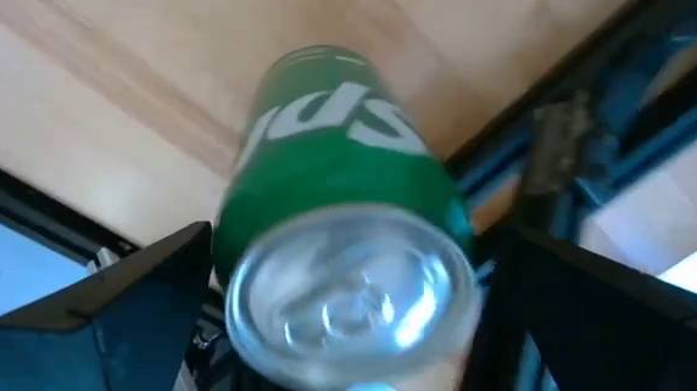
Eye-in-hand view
(1) Is the canned beverage inside 0.06m of the manipulator's finger tips?
Solution: Yes.
